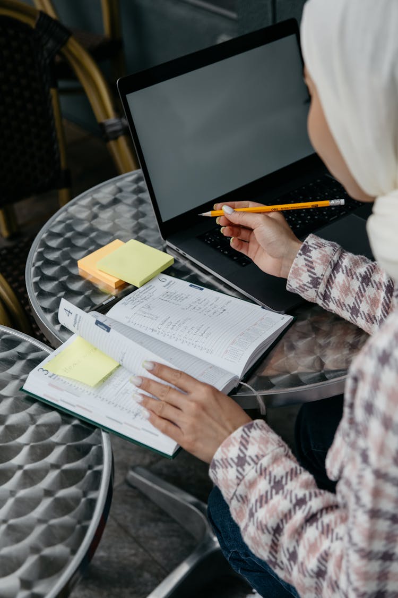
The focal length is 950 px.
Question: Range to the yellow pencil, in m?
Answer: 1.104 m.

Question: How far is the yellow sticky note at <135, 262> away from the orange sticky note at <93, 269>, in m?
Answer: 0.051 m.

Question: Checking: how far is the orange sticky note at <93, 269> from my camera right now, in m?
Answer: 1.128 m.

Question: depth of the laptop keyboard
Give it in m.
Answer: 1.208 m.

Question: Range to the yellow sticky note at <135, 262>, in m?
Answer: 1.128 m.

